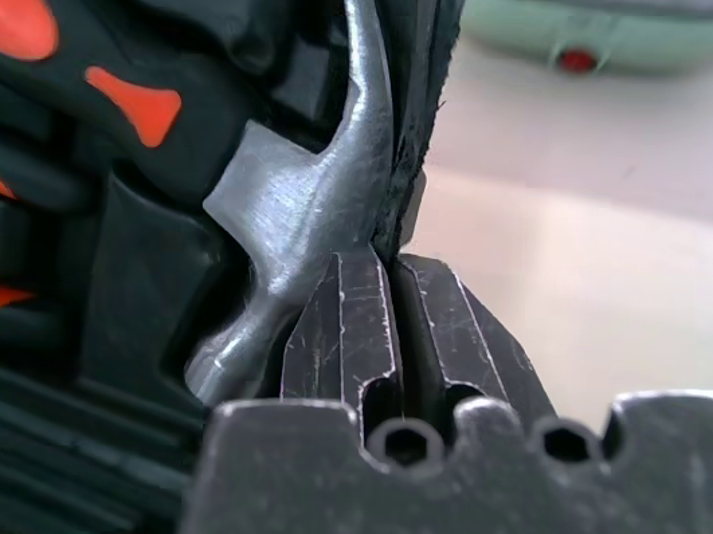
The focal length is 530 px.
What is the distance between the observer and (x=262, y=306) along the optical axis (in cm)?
9.3

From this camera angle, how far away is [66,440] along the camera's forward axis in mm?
98

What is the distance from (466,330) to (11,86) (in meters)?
0.084

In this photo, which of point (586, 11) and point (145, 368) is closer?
point (145, 368)

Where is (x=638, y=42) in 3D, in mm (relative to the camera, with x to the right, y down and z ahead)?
(155, -124, 290)

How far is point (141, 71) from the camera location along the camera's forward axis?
8.4cm

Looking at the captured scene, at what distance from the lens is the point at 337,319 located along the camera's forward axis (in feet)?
0.219

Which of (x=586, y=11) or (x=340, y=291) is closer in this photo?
(x=340, y=291)

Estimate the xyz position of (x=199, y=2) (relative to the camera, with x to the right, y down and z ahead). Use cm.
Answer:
(-2.5, -4.2, 8.3)

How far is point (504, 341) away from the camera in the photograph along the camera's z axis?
2.61 inches

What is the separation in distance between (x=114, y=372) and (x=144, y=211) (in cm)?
3.2

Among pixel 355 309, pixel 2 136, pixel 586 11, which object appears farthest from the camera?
pixel 586 11

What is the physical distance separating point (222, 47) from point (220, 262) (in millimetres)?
36

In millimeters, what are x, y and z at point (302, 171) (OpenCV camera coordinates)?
(-9, -16, 89)

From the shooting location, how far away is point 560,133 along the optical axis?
0.279 m

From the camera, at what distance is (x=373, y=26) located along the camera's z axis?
0.083 metres

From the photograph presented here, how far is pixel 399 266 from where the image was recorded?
88 millimetres

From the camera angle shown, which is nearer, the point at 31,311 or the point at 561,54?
the point at 31,311

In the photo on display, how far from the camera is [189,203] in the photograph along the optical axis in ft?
0.301

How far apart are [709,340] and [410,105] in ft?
0.559

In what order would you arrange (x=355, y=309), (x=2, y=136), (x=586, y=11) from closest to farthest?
(x=355, y=309) → (x=2, y=136) → (x=586, y=11)

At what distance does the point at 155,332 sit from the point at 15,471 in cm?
3.7

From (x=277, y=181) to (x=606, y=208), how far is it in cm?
19.9
